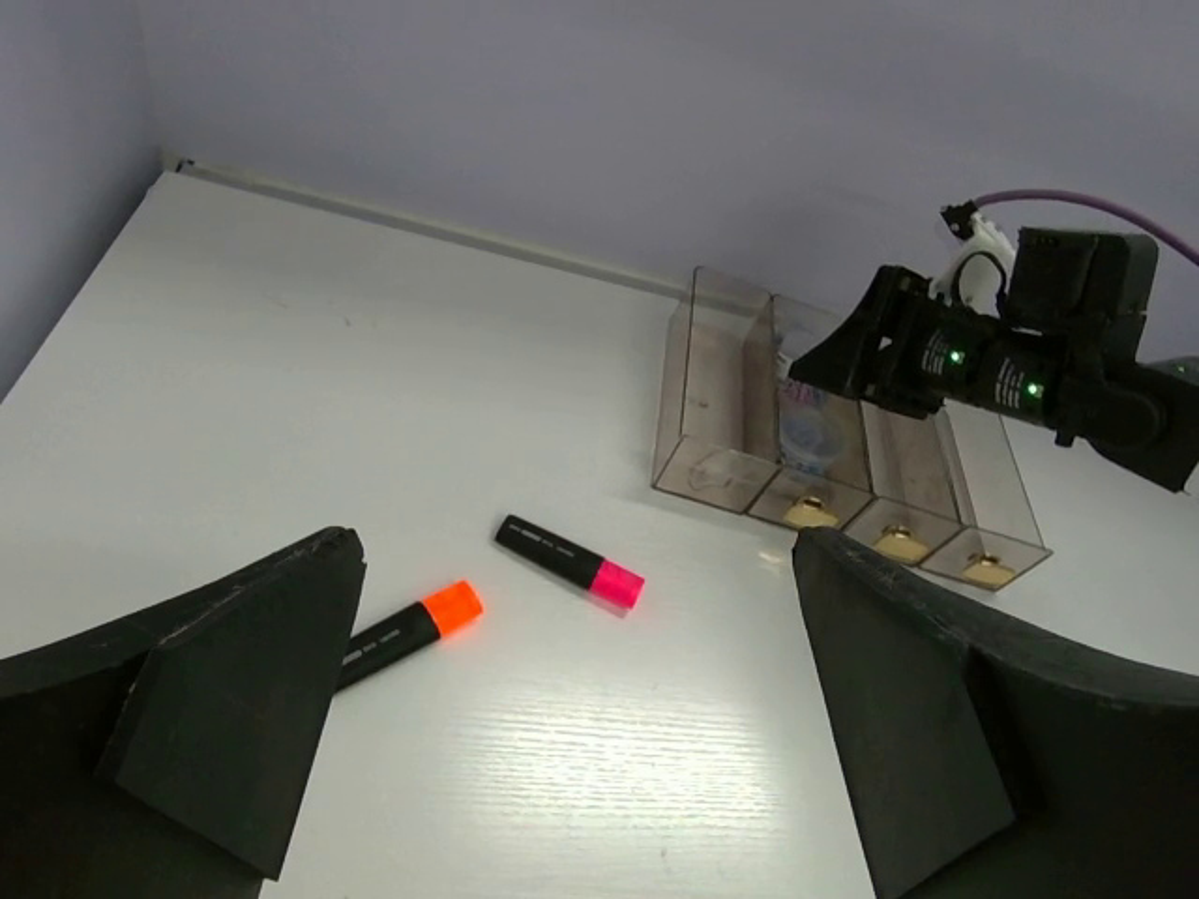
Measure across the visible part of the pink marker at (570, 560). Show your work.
Physical size ≈ 10.2 cm
Endpoints: (501, 526), (637, 594)
Size in pixels = √((637 − 501)² + (594 − 526)²) = 152 px
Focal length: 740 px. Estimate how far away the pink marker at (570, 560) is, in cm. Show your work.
Distance = focal length × physical size / size in pixels = 740 × 10.2 / 152 = 49.7 cm
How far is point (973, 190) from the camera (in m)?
0.68
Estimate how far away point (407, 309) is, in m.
0.61
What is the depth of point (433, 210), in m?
0.69
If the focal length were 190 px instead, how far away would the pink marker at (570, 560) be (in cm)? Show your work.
Distance = focal length × physical size / size in pixels = 190 × 10.2 / 152 = 12.7 cm
